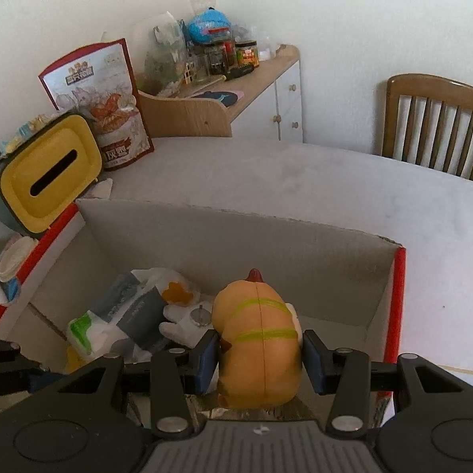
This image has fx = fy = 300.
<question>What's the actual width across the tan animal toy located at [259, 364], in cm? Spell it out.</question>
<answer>Three centimetres.</answer>
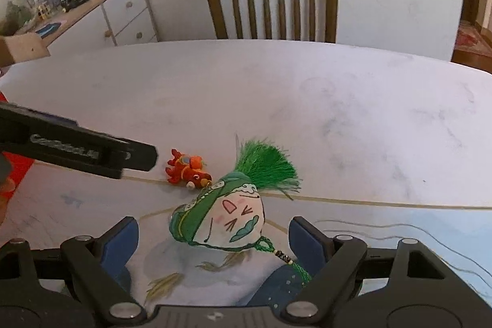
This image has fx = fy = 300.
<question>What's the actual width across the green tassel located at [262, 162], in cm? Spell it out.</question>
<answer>Six centimetres.</answer>
